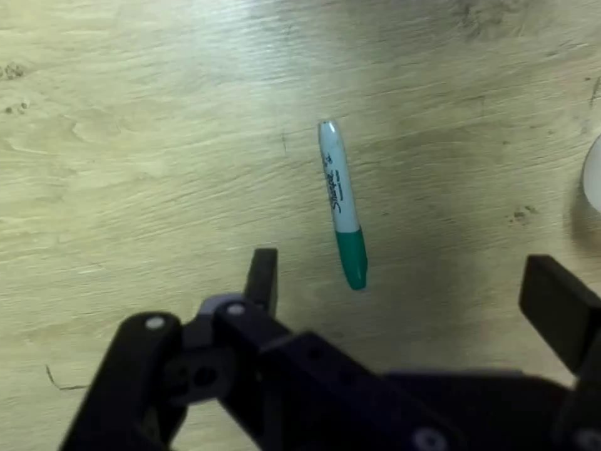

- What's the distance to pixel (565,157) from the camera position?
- 36.3 cm
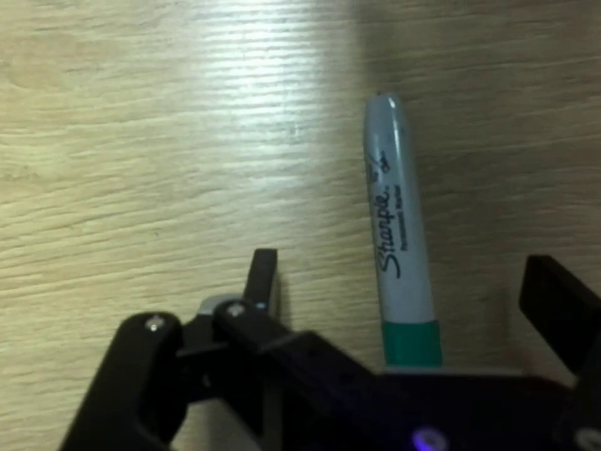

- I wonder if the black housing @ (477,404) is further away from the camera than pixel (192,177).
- no
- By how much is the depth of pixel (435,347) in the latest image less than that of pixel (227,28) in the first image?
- 14.7 cm
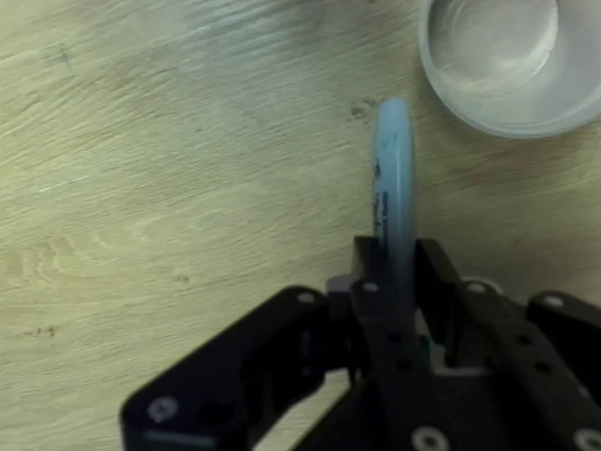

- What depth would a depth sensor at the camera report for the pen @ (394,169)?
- 16.1 cm
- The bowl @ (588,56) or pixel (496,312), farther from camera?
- the bowl @ (588,56)
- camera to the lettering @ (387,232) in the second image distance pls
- 18.2 cm
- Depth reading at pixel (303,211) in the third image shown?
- 34.0 cm
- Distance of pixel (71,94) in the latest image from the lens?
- 32.3 cm
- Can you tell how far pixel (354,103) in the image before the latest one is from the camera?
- 19.2 cm
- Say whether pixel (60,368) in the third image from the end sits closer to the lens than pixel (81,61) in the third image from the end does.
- no
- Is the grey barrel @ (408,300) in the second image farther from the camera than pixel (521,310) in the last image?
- yes
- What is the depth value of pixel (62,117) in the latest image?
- 32.9 cm
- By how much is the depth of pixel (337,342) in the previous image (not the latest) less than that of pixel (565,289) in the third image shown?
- 15.7 cm
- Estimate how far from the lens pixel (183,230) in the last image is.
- 35.0 cm
